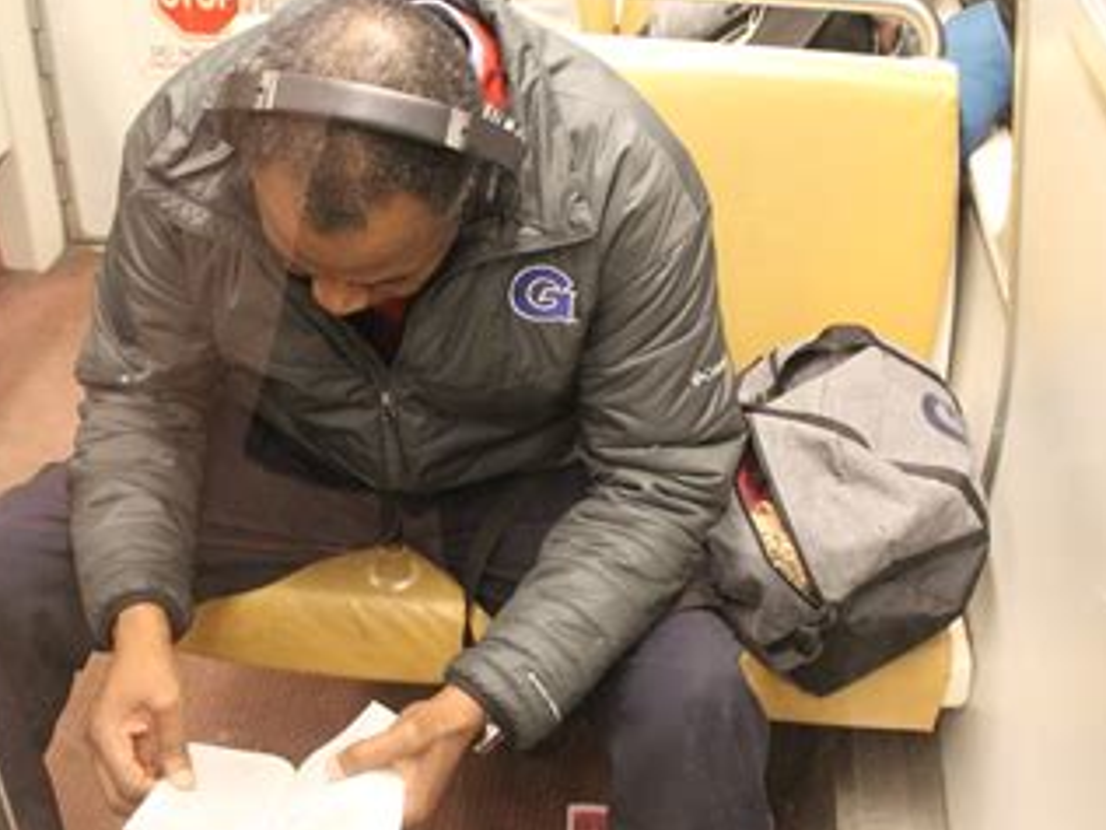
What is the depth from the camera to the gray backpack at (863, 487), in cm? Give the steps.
Opposite edges: (834, 325), (834, 693)
Actual size across the line of sight ≈ 32.2 cm
Size in pixels = 693 - 325 = 368 px
Focal length ≈ 1460 px
Distance = focal length * actual size / size in pixels = 1460 * 32.2 / 368 = 127.8 cm
